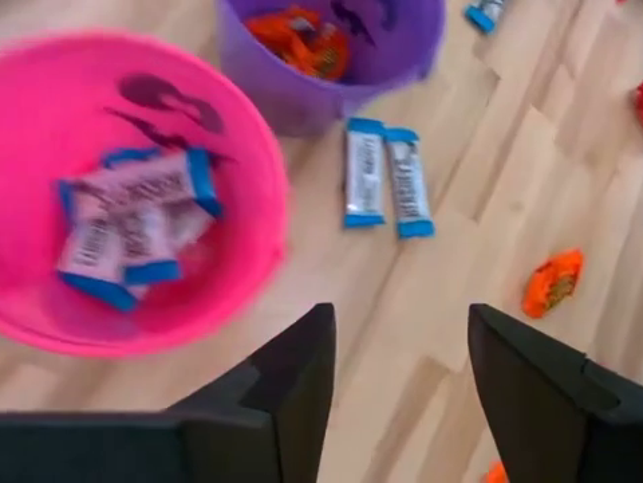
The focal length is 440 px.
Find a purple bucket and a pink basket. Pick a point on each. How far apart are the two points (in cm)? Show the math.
Purple bucket: at (335, 55), depth ≈ 34.2 cm
Pink basket: at (12, 99), depth ≈ 19.4 cm
Difference across the image ≈ 16.0 cm
Depth difference = 34.2 − 19.4 = 14.8 cm
Straight-line distance = √(difference across the image² + depth difference²) = √(16.0² + 14.8²) = 21.8 cm
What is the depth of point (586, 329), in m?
0.445
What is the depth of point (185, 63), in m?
0.210
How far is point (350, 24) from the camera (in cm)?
34.8
